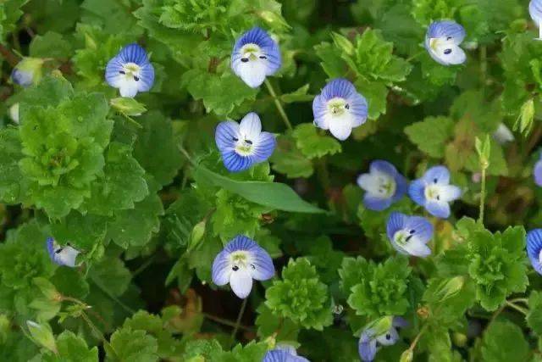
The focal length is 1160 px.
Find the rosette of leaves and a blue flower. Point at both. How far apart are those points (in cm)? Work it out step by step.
Rosette of leaves: at (489, 261), depth ≈ 18.9 cm
Blue flower: at (241, 265), depth ≈ 20.0 cm
Difference across the image ≈ 4.1 cm
Depth difference = 20.0 − 18.9 = 1.1 cm
Straight-line distance = √(difference across the image² + depth difference²) = √(4.1² + 1.1²) = 4.2 cm
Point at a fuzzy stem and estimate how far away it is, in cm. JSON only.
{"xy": [278, 104], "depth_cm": 21.7}
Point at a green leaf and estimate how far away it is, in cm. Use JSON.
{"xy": [261, 192], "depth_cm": 19.0}
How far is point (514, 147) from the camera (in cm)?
23.2
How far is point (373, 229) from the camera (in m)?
0.22
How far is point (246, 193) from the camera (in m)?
0.19
